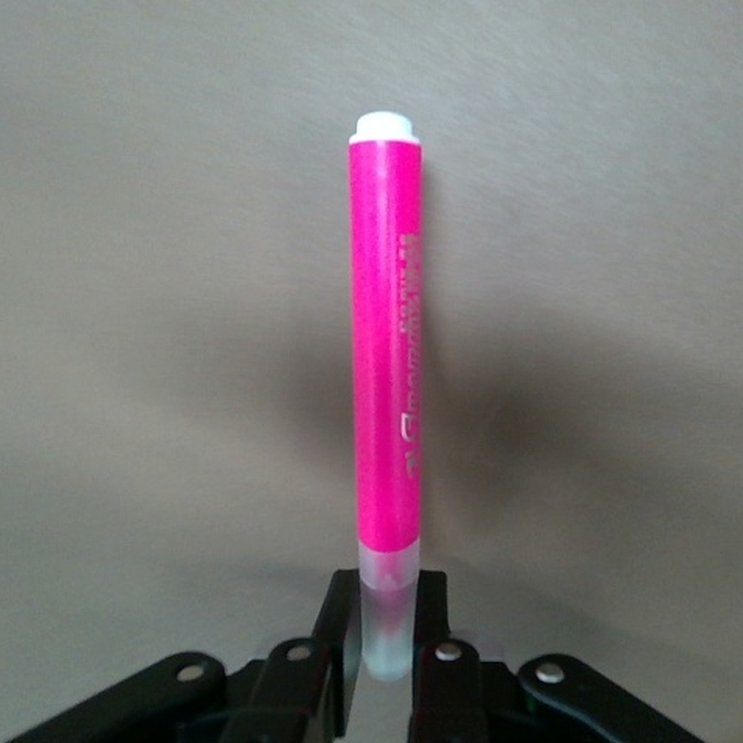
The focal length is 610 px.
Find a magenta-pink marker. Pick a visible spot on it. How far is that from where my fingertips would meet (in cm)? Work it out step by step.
Where the fingertips would meet: pixel (387, 608), depth ≈ 16.4 cm
Magenta-pink marker: pixel (383, 148), depth ≈ 11.3 cm
Ahead = object depth − fingertip depth = 11.3 − 16.4 = -5.1 cm
Right of the fingertips ≈ 0.3 cm
Down from the fingertips ≈ -10.6 cm
Straight-line distance = √(ahead² + right² + down²) = √((-5.1)² + 0.3² + (-10.6)²) = 11.8 cm
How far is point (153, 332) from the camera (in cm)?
16.0
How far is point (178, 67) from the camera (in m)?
0.144
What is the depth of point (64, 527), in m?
0.175
